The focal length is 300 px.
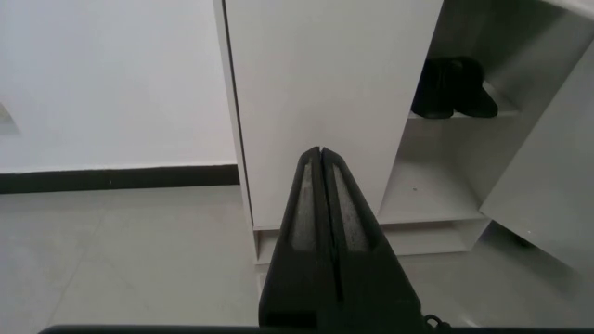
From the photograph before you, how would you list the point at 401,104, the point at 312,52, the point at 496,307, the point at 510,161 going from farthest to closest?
1. the point at 496,307
2. the point at 510,161
3. the point at 401,104
4. the point at 312,52

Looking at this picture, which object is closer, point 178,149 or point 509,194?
point 509,194

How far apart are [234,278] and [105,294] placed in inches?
12.25

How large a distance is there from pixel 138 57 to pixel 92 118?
23.0 cm

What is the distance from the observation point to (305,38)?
398 millimetres

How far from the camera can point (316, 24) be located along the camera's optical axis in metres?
0.388

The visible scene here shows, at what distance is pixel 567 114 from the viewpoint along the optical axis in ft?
1.691

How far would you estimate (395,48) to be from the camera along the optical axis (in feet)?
1.378

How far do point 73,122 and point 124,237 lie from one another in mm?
337

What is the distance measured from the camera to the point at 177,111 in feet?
2.628

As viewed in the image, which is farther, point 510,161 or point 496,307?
point 496,307

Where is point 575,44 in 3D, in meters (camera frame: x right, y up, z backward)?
(0.463, 0.206, -0.498)

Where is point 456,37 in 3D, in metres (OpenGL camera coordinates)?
(0.395, 0.325, -0.741)

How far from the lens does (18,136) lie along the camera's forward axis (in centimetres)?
81.8

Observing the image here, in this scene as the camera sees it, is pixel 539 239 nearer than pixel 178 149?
Yes

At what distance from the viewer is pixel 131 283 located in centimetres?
75.3

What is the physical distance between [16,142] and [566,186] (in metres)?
1.308

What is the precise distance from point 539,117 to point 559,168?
10.1 centimetres

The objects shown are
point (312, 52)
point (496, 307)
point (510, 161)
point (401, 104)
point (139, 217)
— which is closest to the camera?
point (312, 52)

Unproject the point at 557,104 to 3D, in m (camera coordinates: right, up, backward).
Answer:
(0.450, 0.112, -0.516)

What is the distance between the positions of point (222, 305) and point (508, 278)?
0.740 m

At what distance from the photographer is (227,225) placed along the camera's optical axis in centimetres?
87.1

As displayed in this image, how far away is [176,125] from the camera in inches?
32.60
